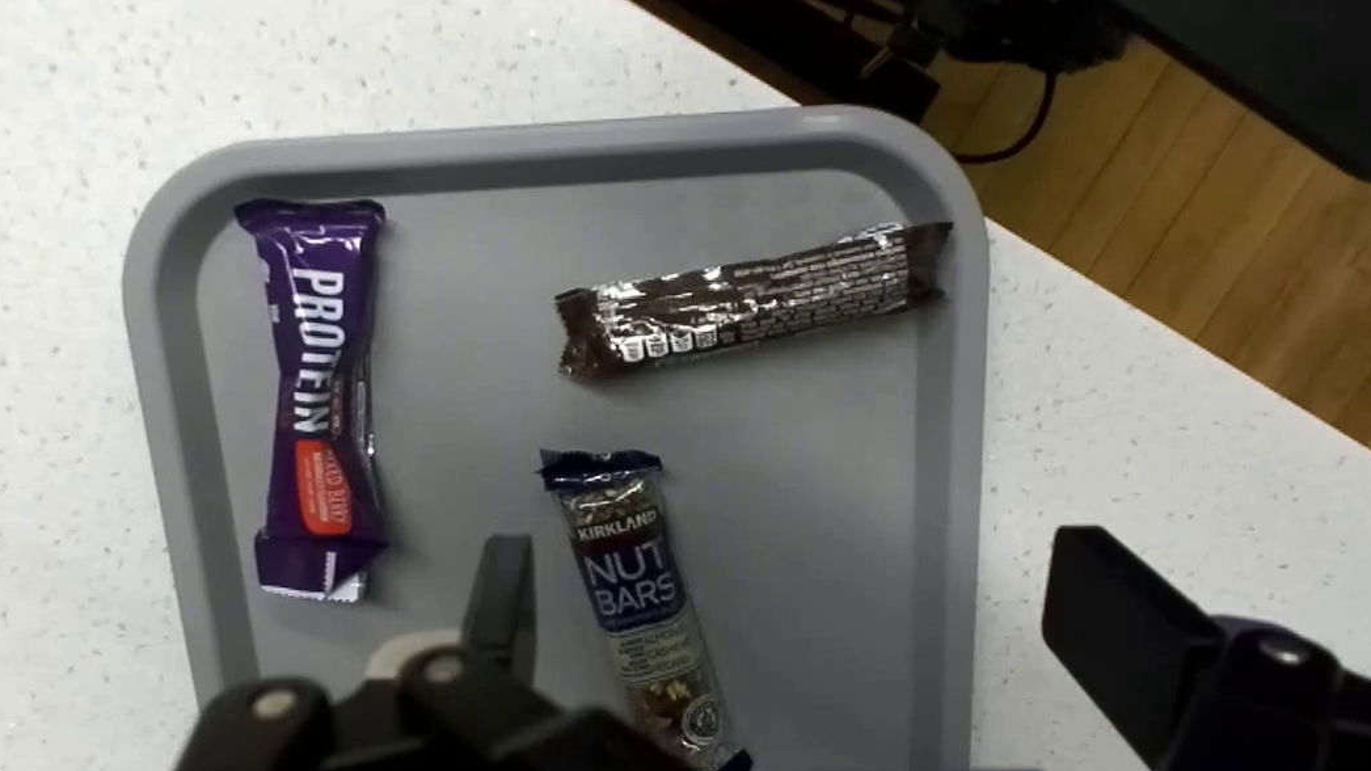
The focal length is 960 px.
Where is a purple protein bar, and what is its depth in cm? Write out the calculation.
Location: (316, 395)
Edges: (310, 203), (312, 598)
Size in the image = √((312 - 310)² + (598 - 203)²) = 395 px
Physical size ≈ 14.3 cm
Depth = focal length · physical size / size in the image = 960 · 14.3 / 395 = 34.8 cm
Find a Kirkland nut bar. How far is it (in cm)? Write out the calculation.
Location: (631, 578)
Edges: (601, 630), (691, 595)
Size in the image = √((691 - 601)² + (630 - 595)²) = 97 px
Physical size ≈ 3.7 cm
Depth = focal length · physical size / size in the image = 960 · 3.7 / 97 = 36.6 cm
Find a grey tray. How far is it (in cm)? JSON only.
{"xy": [459, 342], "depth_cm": 35.6}
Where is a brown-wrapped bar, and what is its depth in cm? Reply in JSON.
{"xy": [753, 298], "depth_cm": 32.6}
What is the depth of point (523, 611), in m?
0.133
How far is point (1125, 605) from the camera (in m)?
0.135
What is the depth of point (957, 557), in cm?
36.6
